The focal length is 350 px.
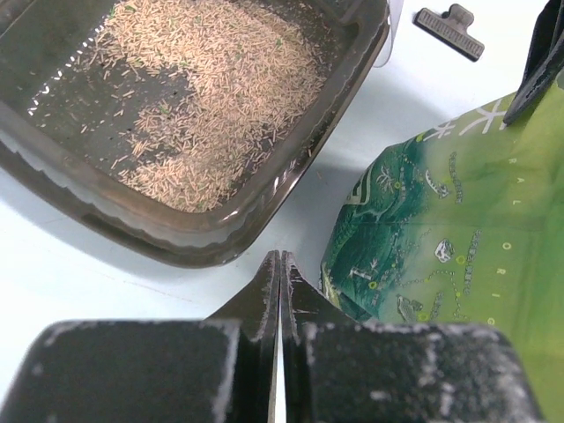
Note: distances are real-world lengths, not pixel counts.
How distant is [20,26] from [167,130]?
13.0 cm

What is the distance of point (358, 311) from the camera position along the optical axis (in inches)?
10.42

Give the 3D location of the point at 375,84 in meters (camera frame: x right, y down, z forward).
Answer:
(0.109, -0.156, 0.411)

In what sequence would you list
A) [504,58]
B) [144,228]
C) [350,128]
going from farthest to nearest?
[504,58] > [350,128] > [144,228]

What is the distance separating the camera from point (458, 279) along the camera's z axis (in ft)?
0.655

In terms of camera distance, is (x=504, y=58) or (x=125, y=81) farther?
(x=504, y=58)

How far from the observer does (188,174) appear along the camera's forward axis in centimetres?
33.6

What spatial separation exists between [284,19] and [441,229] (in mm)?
302

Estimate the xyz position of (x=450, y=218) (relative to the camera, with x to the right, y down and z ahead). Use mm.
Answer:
(104, 2, 215)

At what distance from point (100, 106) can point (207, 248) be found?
18.4 centimetres

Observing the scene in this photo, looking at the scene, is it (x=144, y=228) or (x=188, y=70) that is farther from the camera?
(x=188, y=70)

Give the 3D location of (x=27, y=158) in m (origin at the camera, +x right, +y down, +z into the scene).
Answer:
(-0.165, -0.036, 0.218)

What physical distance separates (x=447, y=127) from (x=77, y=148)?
0.315 metres

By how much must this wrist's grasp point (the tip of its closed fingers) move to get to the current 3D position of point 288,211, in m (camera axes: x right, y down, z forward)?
(0.006, -0.020, 0.213)

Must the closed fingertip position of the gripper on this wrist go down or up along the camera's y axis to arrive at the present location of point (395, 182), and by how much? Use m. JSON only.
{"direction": "up", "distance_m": 0.042}

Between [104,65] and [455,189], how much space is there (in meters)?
0.331

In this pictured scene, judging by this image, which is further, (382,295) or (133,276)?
(133,276)

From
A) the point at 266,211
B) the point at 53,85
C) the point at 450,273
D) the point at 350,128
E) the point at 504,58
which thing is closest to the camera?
the point at 450,273

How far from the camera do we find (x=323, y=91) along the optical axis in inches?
11.53

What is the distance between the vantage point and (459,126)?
232 millimetres

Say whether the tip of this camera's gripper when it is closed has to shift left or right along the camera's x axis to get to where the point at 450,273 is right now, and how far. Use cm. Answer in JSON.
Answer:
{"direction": "right", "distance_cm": 10.1}

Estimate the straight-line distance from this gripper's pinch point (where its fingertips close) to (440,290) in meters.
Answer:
0.116

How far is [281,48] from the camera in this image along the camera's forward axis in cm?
36.9

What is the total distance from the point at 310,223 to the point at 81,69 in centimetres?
26.9

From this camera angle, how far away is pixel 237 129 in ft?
1.167

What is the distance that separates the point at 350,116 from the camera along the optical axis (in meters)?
0.396

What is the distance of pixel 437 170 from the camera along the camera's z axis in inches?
9.18
